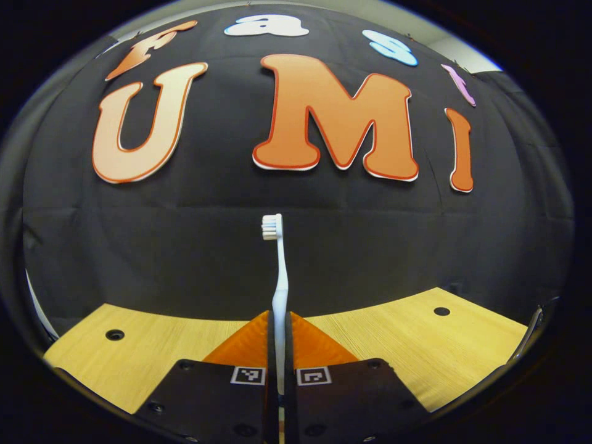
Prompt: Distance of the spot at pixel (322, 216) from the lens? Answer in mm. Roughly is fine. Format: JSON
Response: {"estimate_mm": 394}

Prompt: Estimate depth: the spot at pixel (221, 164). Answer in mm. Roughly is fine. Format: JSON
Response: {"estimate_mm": 329}

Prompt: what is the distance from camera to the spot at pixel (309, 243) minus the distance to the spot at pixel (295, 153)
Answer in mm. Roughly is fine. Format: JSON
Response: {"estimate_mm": 60}

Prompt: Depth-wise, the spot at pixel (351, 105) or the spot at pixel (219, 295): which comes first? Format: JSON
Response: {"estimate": "spot at pixel (351, 105)"}

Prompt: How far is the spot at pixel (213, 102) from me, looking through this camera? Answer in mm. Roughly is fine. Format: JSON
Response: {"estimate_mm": 288}

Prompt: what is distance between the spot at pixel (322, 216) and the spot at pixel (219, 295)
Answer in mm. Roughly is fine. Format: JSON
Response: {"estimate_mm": 309}

